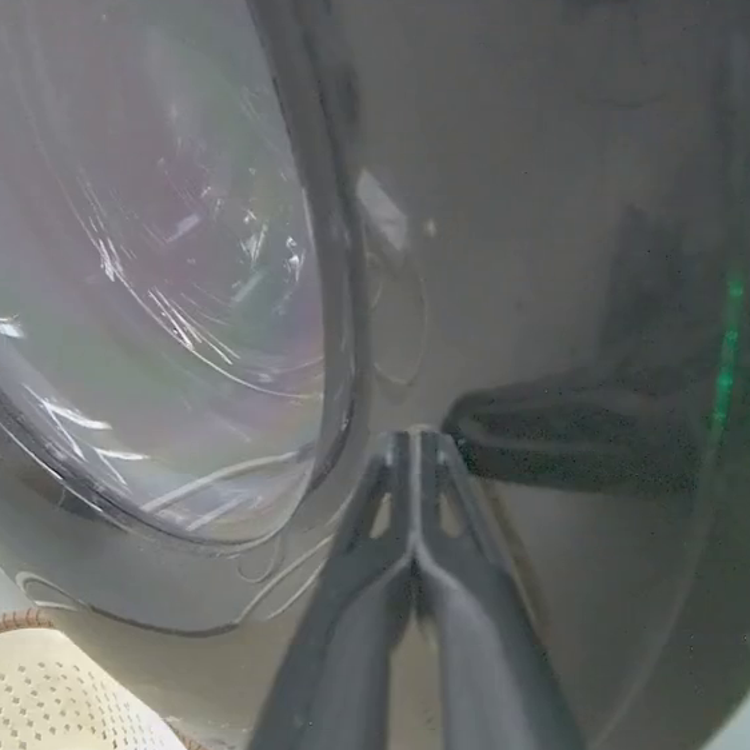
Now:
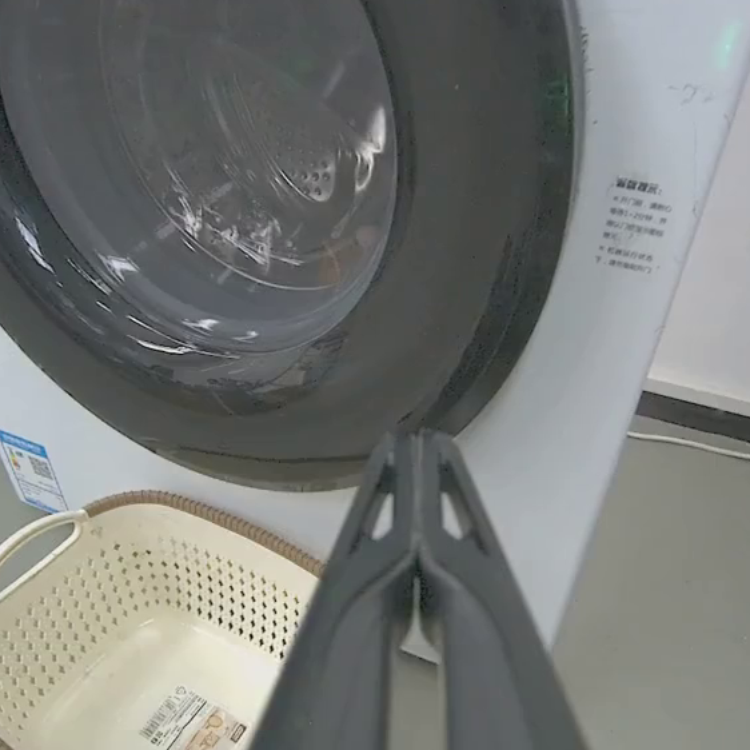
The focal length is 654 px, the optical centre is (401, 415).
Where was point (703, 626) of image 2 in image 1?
out of view
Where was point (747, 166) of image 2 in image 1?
out of view
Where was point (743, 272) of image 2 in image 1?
out of view
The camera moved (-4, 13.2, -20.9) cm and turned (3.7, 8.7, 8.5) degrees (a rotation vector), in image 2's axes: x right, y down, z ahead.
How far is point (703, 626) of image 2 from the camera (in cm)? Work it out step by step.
Match in image 1: out of view, so can't triangulate
Depth by eye ≈ 70.5 cm
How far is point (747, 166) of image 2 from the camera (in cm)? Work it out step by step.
Match in image 1: out of view, so can't triangulate
Depth by eye ≈ 76.7 cm
